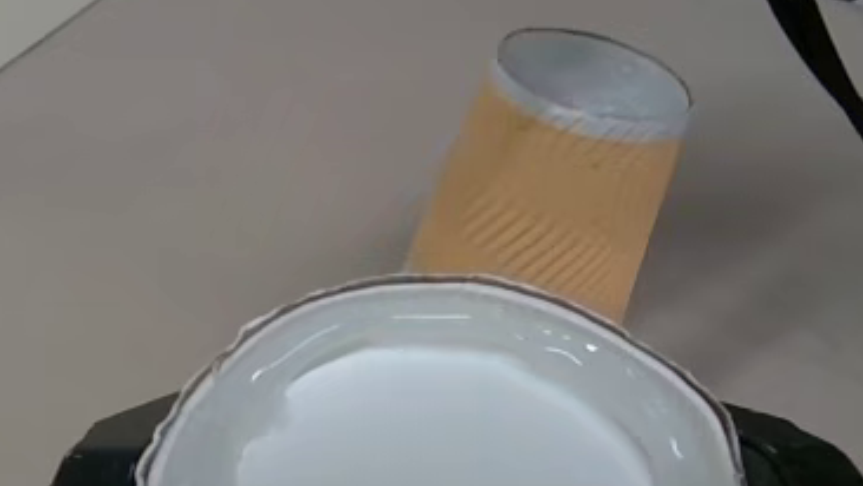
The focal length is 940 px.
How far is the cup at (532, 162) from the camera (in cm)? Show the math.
Real span: about 5.5 cm
Edges: (457, 137), (658, 205)
Apparent span = sqrt((658 - 457)^2 + (205 - 137)^2) = 212 px
Distance from the camera = focal length * real span / apparent span = 940 * 5.5 / 212 = 24.4 cm
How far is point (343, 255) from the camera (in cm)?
30.6
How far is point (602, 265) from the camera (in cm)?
24.9
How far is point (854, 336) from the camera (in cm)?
32.1
